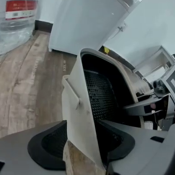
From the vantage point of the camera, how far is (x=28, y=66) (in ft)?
0.74

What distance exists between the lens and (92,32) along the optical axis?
0.28 m

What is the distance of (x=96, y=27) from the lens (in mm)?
256

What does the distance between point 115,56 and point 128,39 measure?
11.02 inches

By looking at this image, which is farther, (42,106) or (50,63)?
(50,63)

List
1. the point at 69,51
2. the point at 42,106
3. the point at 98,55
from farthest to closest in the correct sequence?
the point at 69,51
the point at 42,106
the point at 98,55

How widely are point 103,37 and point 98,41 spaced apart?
0.127ft

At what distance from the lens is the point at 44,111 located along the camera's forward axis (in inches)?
7.79

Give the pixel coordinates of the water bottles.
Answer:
(12, 14)

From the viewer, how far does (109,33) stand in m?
0.29

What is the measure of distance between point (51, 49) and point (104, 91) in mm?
362

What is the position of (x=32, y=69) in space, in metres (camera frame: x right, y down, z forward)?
(-0.240, -0.082, 0.232)

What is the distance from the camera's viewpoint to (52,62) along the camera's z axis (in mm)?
293

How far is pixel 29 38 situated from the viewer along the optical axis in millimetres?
274

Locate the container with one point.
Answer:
(81,106)

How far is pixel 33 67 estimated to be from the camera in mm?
236

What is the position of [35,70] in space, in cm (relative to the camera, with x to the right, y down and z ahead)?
(-22.8, -7.8, 23.7)

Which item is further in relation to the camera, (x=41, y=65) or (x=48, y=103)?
(x=41, y=65)

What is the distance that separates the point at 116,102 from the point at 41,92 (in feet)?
0.87
